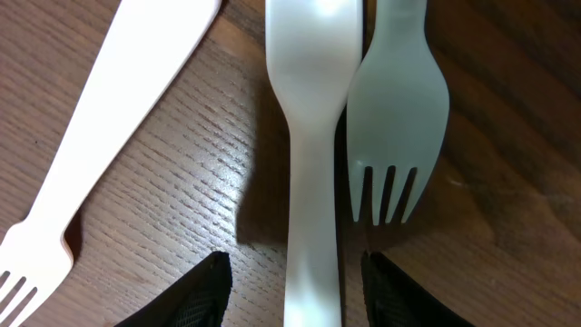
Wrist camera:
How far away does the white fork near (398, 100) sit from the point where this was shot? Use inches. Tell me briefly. Around 3.1 inches.
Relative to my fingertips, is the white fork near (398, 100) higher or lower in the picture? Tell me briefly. The white fork near (398, 100) is higher in the picture.
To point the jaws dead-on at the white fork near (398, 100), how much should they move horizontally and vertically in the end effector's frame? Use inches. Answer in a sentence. Move 1.1 inches to the right and 2.1 inches up.
